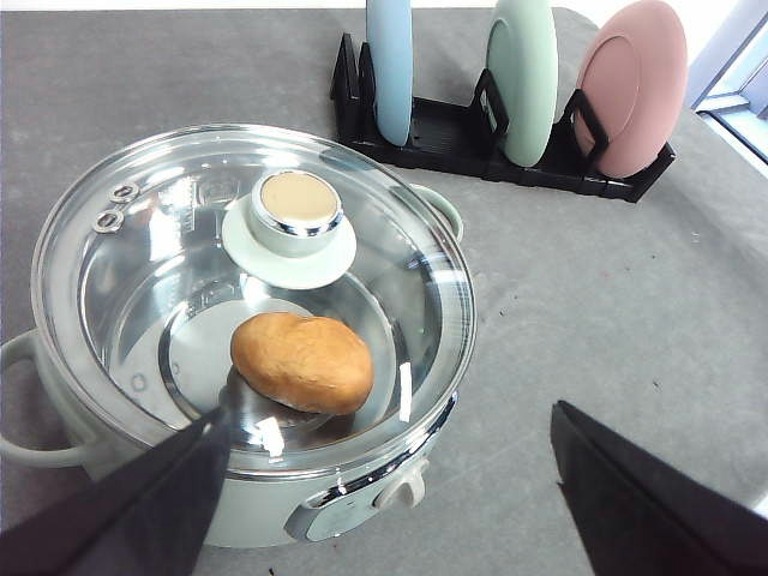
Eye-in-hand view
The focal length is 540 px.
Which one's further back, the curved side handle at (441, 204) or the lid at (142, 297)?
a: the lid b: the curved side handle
b

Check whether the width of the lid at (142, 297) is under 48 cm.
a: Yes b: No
a

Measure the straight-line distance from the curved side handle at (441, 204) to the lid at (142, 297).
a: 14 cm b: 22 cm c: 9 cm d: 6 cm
b

